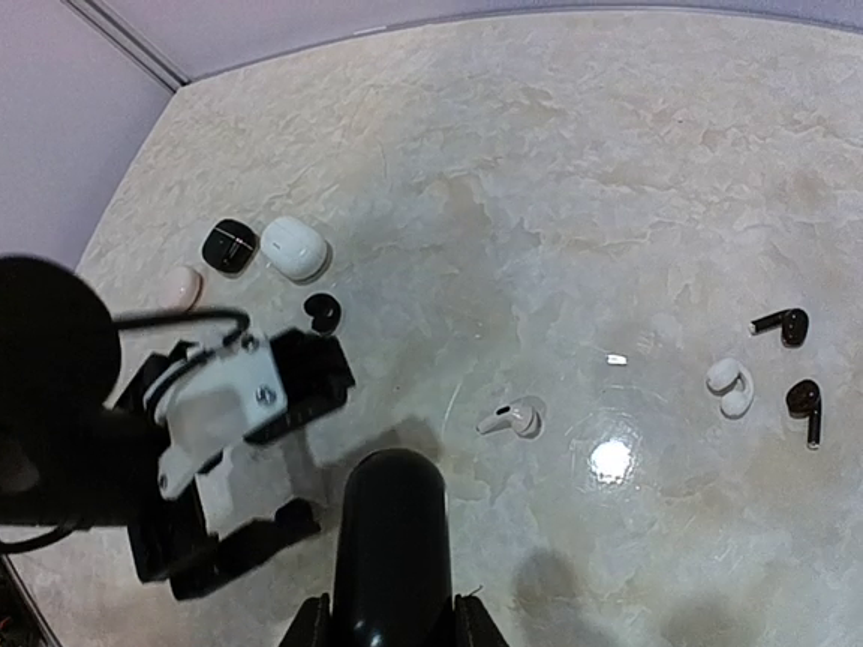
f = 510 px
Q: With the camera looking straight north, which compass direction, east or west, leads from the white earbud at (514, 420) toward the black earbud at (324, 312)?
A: West.
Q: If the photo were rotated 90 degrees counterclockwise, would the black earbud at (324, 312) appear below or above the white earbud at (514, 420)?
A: Below.
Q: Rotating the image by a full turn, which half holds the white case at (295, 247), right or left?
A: Left.
